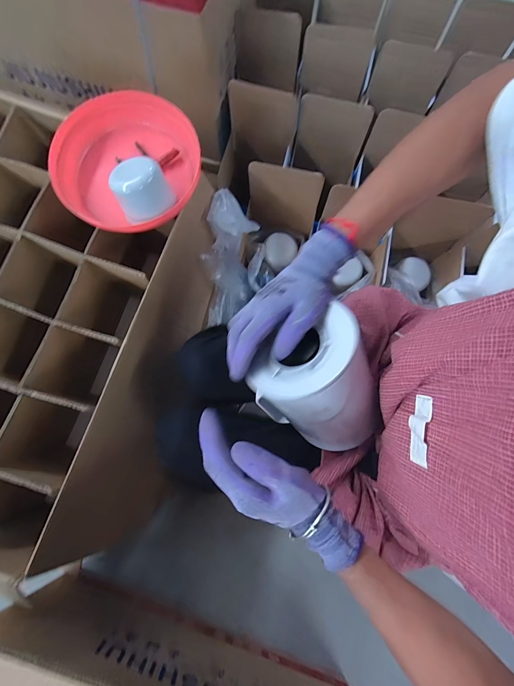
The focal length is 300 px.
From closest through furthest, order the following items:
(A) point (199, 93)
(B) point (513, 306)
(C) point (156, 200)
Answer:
1. (B) point (513, 306)
2. (C) point (156, 200)
3. (A) point (199, 93)

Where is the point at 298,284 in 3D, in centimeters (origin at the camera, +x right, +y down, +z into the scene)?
(4.4, -6.2, 31.9)

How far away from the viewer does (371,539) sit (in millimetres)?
398

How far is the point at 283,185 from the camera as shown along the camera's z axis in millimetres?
557

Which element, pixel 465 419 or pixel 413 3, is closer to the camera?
pixel 465 419

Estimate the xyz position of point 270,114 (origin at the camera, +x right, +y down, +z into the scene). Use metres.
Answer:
(0.026, -0.445, 0.590)

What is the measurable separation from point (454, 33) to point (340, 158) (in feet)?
1.120

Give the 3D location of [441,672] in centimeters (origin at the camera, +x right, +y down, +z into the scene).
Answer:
(14.5, 25.8, 23.7)

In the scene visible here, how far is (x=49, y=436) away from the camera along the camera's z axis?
23.13 inches

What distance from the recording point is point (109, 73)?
67.1 centimetres

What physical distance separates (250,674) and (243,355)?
0.704 metres

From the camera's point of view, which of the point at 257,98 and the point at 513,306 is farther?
the point at 257,98

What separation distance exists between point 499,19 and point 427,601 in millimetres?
1019

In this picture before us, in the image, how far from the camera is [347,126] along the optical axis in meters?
0.590

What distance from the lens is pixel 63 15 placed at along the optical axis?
591mm

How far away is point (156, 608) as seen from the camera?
2.344 ft

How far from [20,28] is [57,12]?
13.5 centimetres

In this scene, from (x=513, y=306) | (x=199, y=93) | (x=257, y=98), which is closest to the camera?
(x=513, y=306)

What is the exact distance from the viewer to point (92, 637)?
54.4 cm

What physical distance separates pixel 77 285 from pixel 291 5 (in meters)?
0.758

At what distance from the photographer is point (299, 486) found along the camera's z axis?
26.7 cm

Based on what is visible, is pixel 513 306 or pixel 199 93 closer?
pixel 513 306

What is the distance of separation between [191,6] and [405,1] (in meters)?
0.453
